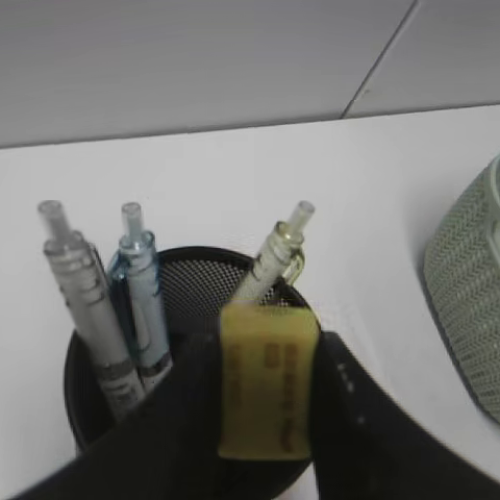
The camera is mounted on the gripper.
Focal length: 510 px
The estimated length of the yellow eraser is 0.03 meters.
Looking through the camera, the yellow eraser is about 0.11 meters away.
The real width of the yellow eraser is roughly 0.02 meters.
